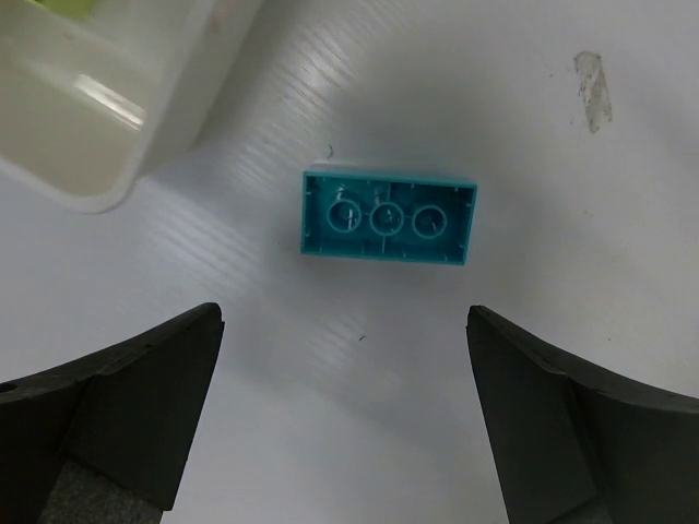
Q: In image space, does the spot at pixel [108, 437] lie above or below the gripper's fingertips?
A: Below.
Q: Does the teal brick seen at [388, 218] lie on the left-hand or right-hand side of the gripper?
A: Right.
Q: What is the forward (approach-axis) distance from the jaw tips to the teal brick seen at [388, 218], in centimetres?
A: About 3.5 centimetres.
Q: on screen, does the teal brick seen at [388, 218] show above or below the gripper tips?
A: Above.
